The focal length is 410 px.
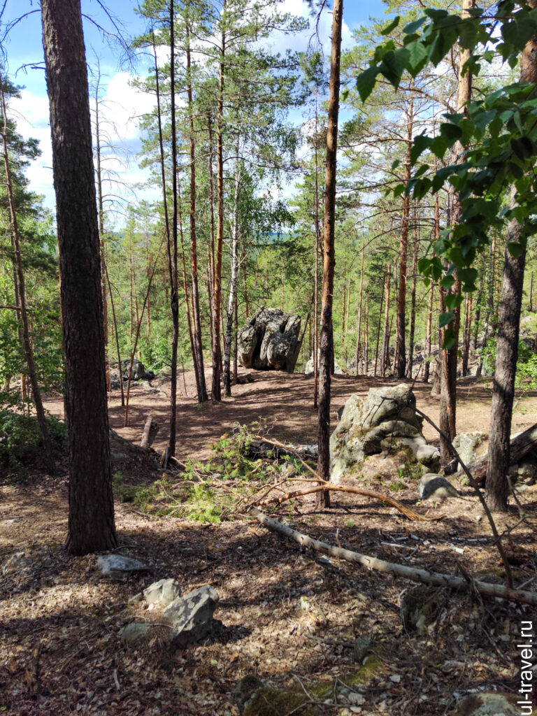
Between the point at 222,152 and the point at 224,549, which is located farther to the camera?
the point at 222,152

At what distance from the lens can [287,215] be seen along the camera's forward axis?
17.5 m

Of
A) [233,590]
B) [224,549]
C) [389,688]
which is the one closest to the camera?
[389,688]

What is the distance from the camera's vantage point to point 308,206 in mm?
20109

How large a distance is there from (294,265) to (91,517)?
18.9 metres

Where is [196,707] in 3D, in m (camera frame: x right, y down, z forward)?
(-0.45, 2.21, 2.62)

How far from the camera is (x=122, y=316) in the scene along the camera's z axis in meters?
33.4

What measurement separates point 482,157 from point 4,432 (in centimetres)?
863

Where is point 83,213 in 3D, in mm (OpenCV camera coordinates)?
(-1758, -1372, 3934)

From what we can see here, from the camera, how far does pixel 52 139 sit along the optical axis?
12.8ft

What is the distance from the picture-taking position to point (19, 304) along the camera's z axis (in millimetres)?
9773

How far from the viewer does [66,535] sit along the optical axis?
16.4 ft

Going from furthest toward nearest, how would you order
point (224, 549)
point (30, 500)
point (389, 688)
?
point (30, 500), point (224, 549), point (389, 688)

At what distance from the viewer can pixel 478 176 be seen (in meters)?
1.35

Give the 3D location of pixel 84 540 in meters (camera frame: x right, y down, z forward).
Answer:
(-1.92, 1.91, 4.33)

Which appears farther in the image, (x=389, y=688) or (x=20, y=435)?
(x=20, y=435)

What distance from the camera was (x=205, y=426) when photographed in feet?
42.8

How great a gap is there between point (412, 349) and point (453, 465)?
655 inches

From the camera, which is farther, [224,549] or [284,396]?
[284,396]

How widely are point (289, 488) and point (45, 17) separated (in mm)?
6744

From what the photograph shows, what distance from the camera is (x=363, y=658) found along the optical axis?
9.70 feet

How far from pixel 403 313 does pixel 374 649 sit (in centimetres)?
1522

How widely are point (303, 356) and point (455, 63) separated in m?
36.9
